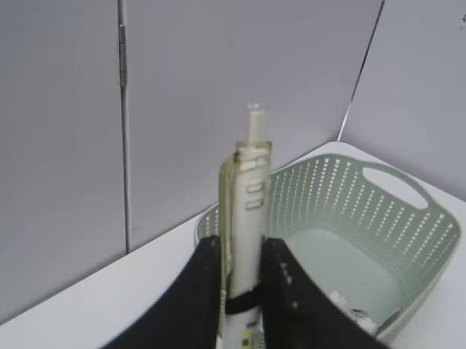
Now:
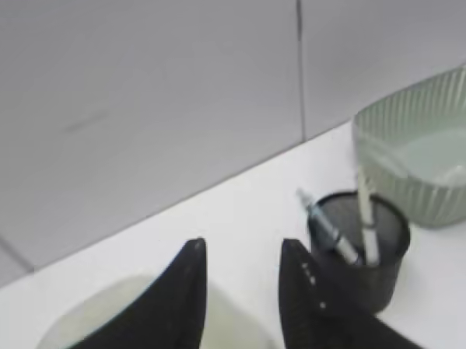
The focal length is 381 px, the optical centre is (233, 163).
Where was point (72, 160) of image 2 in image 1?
out of view
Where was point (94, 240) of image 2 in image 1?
out of view
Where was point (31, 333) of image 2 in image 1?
out of view
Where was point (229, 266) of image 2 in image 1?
out of view
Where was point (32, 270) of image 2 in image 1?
out of view
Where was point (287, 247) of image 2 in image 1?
on the gripper
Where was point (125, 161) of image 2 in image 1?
out of view
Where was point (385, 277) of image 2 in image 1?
out of view
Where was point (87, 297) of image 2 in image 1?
out of view
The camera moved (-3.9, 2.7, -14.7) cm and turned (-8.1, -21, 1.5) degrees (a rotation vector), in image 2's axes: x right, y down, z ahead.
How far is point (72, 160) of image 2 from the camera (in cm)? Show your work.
Same point in image 1: out of view, so can't triangulate
Depth ≈ 43.6 cm
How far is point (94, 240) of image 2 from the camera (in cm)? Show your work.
Same point in image 1: out of view, so can't triangulate
Depth ≈ 51.2 cm
